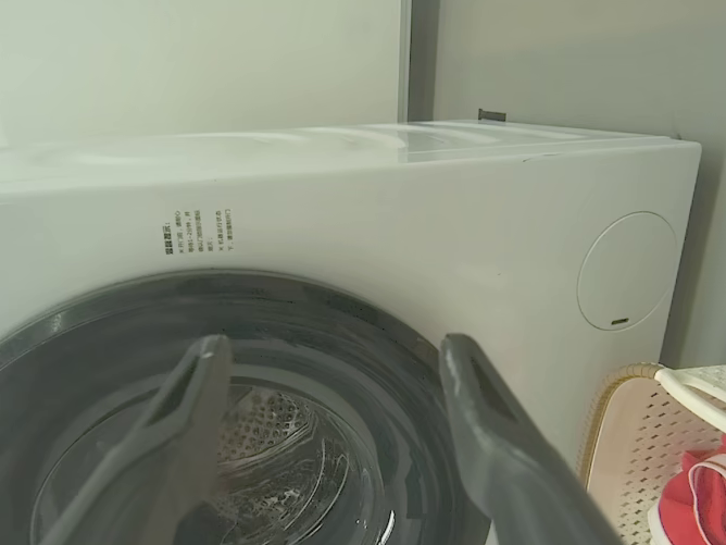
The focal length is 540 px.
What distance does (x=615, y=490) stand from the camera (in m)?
0.467

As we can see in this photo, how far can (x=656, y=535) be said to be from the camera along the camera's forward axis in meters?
0.456

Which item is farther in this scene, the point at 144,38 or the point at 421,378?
the point at 144,38

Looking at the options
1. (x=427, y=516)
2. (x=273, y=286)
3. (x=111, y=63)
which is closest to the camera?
(x=273, y=286)

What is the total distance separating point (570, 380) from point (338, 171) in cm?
29.2

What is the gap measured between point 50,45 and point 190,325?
66.8 cm

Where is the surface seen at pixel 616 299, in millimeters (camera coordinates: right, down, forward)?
(231, 25, 490)

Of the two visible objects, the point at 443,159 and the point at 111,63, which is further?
the point at 111,63

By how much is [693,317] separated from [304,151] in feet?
1.307

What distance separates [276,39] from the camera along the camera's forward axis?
90.8 cm

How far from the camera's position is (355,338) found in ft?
1.351

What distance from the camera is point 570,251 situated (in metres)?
0.464

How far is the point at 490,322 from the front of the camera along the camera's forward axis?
0.458 meters

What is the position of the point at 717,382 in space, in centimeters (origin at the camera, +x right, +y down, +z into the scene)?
(25.0, 7.7, 37.0)

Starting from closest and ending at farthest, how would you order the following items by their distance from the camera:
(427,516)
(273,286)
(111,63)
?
1. (273,286)
2. (427,516)
3. (111,63)

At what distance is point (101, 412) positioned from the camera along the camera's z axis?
39.4 centimetres

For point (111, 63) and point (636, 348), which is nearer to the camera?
point (636, 348)

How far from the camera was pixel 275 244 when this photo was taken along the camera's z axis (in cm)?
39.3

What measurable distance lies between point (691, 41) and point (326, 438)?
486 millimetres

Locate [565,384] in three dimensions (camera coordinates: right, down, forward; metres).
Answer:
(0.191, 0.106, 0.498)

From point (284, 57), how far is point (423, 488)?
0.730 meters

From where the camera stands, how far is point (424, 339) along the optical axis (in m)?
0.432

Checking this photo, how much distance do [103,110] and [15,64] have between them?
0.422ft
